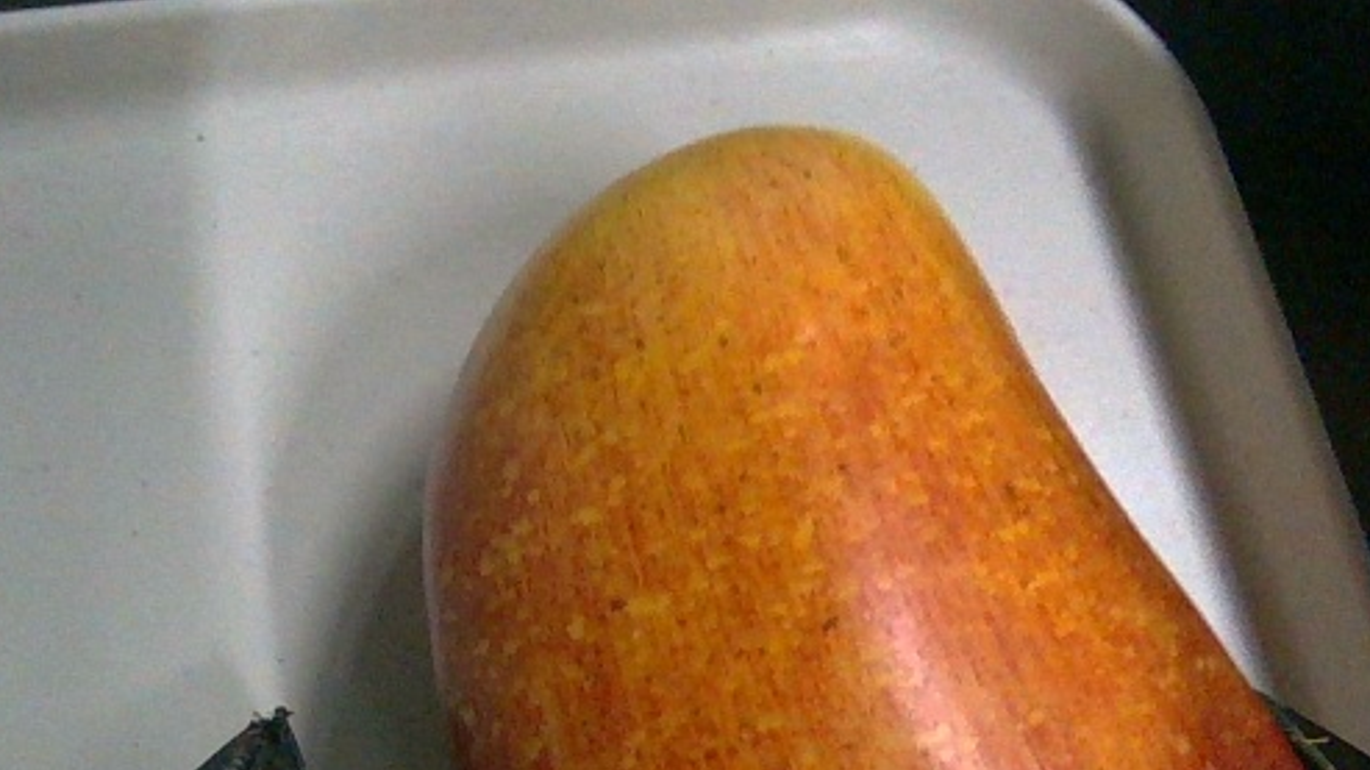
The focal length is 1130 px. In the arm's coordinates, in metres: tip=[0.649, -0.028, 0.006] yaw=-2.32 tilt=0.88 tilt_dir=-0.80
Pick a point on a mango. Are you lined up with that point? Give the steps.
Mango: at (851, 710)
Spot straight below the gripper: (758, 759)
Offset right in the picture ≈ 0.001 m
Offset up in the picture ≈ -0.002 m
Picture right, in the arm's axes = (cos(yaw), sin(yaw)) = (cos(-2.32), sin(-2.32)) = (-0.681, -0.732)
Picture up, in the arm's axes = (-sin(yaw), cos(yaw)) = (0.732, -0.681)
Move = offset right × picture right + offset up × picture up = 0.001 × (-0.681, -0.732) + (-0.002) × (0.732, -0.681) = (-0.002, 0.001) m
Goal = tip + move = (0.649, -0.028) + (-0.002, 0.001) = (0.647, -0.027) m
Length of the move = √((-0.002)² + 0.001²) = 0.002 m
Lined up (within 0.02 m)? 0.002 < 0.02, so yes
